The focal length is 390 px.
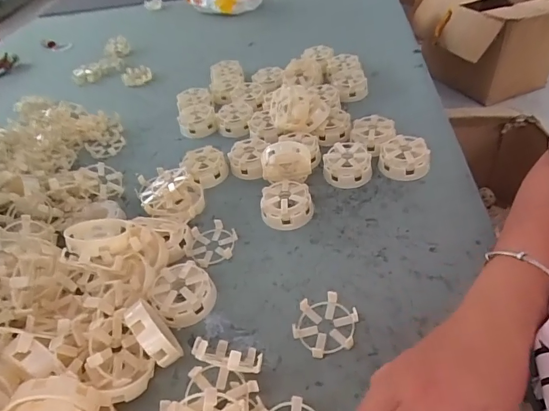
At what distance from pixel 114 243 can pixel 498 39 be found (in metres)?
1.63

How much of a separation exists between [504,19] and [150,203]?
1.55 metres

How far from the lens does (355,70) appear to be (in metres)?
0.70

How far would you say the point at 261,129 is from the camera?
619 mm

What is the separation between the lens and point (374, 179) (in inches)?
20.89

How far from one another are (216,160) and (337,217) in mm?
204

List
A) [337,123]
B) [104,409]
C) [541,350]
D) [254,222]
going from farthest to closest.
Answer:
[337,123]
[254,222]
[104,409]
[541,350]

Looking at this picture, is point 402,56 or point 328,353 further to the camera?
point 402,56

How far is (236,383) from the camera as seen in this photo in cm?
35.2

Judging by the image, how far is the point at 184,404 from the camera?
0.997ft

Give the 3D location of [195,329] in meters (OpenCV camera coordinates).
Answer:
(-0.082, 0.129, 0.412)

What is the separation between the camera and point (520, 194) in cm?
39.1

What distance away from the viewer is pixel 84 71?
908 mm

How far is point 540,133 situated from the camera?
40.92 inches

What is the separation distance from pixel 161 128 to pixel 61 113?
0.17m

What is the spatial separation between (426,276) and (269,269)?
0.17m

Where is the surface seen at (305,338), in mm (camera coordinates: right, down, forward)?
(30, 131, 385)

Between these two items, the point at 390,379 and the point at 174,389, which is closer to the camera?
the point at 390,379

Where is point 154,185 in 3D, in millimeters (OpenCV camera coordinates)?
(-167, -28, 557)

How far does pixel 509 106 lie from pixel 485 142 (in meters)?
1.06

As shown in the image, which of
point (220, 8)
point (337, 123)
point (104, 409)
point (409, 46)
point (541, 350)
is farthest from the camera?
point (409, 46)

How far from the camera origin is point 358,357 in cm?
36.7

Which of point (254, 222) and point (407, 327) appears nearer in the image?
point (407, 327)
